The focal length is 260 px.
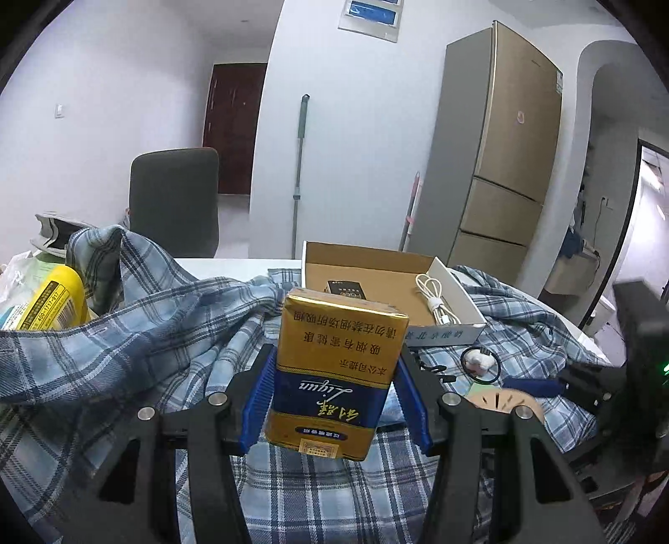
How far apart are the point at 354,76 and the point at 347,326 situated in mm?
1413

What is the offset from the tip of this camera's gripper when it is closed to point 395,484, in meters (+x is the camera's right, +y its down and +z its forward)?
(0.048, 0.123, 0.020)

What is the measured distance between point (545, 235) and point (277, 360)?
1723mm

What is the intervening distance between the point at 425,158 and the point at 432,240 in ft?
1.609

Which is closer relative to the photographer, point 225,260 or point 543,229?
point 225,260

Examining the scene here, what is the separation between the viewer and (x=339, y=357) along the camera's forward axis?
0.348 feet

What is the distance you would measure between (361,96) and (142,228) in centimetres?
119.6

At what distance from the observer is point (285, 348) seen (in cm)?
10.7

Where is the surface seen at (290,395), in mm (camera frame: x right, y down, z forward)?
(-20, 52, 109)

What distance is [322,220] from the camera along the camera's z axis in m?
1.410

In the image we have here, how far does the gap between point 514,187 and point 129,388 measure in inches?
53.12

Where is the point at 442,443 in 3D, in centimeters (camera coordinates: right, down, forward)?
(3.3, 4.9, 6.2)

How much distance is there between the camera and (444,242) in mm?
1142

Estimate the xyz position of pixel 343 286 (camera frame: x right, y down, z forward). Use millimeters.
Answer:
(12, 6, 349)

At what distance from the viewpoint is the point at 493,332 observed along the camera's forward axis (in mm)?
352

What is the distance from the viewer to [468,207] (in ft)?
3.128

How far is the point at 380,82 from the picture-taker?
1.037 m

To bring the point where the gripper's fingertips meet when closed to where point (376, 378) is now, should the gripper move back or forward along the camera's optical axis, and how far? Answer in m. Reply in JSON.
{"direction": "back", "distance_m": 0.024}

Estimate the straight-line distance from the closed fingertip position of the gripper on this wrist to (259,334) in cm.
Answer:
16.1

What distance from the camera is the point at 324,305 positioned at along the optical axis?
103mm

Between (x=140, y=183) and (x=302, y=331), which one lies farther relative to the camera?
(x=140, y=183)

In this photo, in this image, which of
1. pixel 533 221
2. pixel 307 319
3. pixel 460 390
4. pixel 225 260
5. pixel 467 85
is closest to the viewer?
pixel 307 319

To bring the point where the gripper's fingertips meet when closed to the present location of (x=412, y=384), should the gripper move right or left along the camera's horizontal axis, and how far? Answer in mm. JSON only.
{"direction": "right", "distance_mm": 30}

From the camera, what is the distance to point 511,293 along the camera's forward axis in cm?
39.8

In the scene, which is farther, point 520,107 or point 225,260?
point 520,107

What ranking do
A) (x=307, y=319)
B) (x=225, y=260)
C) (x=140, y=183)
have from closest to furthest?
(x=307, y=319), (x=225, y=260), (x=140, y=183)

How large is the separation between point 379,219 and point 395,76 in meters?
0.857
